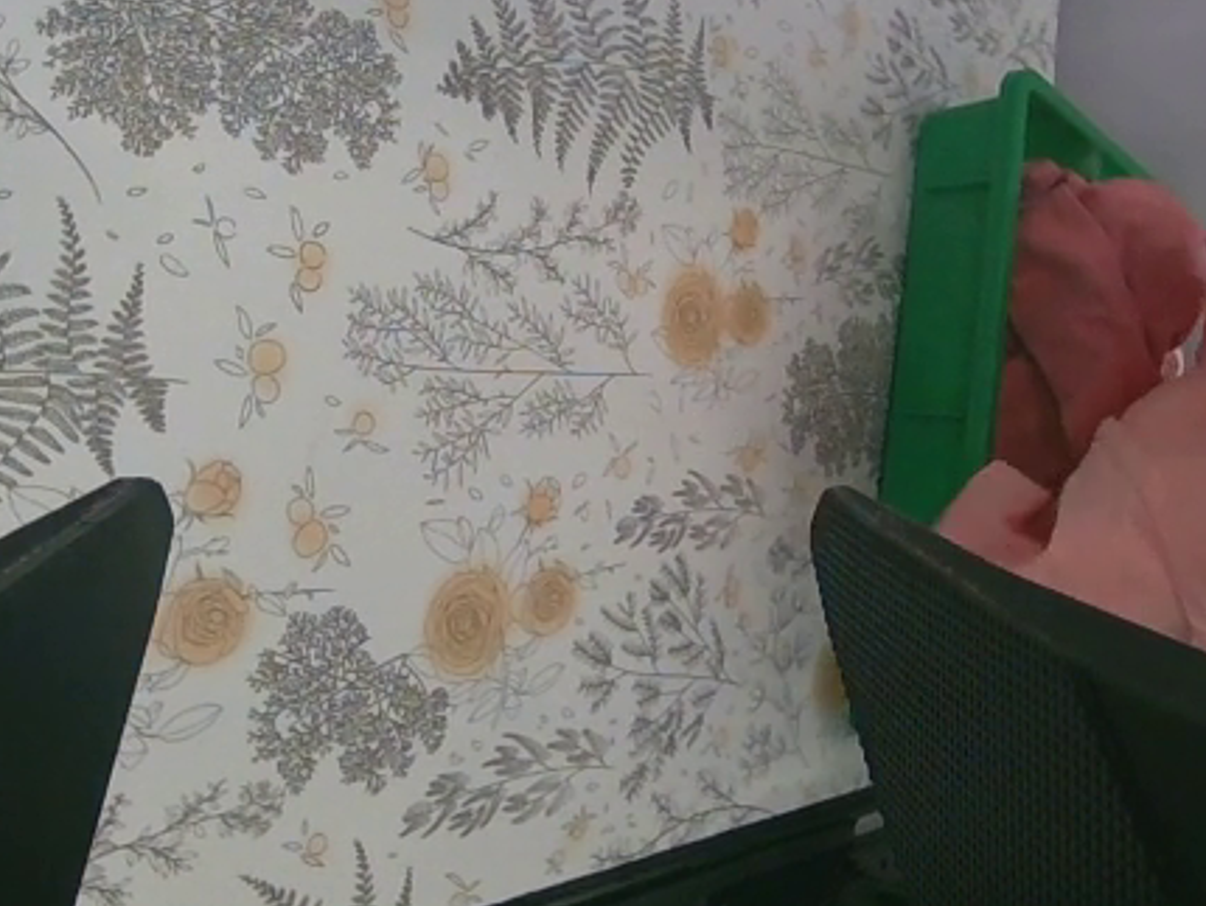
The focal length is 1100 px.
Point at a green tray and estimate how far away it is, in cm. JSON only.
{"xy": [977, 147], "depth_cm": 57.7}
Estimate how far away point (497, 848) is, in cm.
41.5
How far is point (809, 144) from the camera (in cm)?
54.2
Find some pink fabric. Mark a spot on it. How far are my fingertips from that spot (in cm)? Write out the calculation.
Where the fingertips would meet: pixel (481, 508), depth ≈ 14.9 cm
Pink fabric: pixel (1109, 267), depth ≈ 55.0 cm
Ahead = object depth - fingertip depth = 55.0 - 14.9 = 40.1 cm
Right of the fingertips ≈ 31.3 cm
Down from the fingertips ≈ -7.2 cm
Total distance = sqrt(ahead^2 + right^2 + down^2) = sqrt(40.1^2 + 31.3^2 + (-7.2)^2) = 51.4 cm
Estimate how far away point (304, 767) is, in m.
0.357
